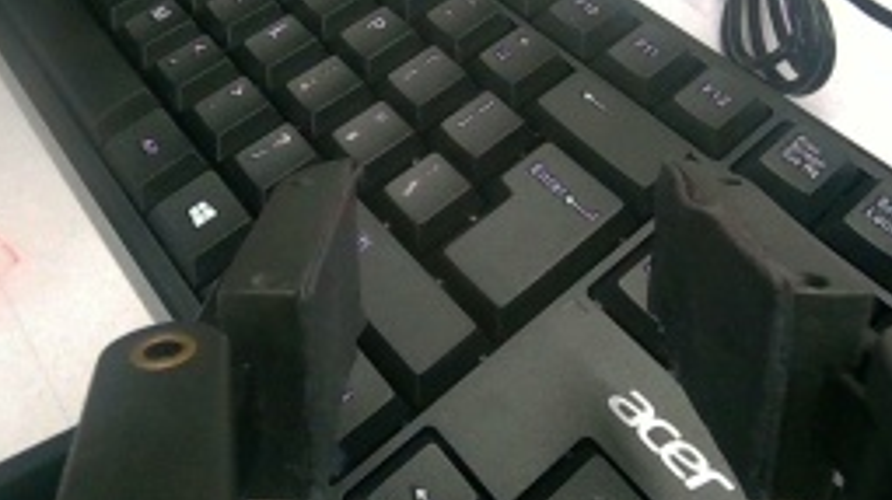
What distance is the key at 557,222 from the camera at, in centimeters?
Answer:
14.7 centimeters, roughly.
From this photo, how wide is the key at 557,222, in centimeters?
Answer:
Maybe 2.0 centimeters.
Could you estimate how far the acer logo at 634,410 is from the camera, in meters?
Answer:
The acer logo at 634,410 sits about 0.129 meters away.
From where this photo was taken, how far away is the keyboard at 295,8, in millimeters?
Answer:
Close to 192 millimeters.
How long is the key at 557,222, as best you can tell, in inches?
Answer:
1.4 inches or so.
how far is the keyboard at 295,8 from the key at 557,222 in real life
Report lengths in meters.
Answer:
About 0.090 meters, straight-line.
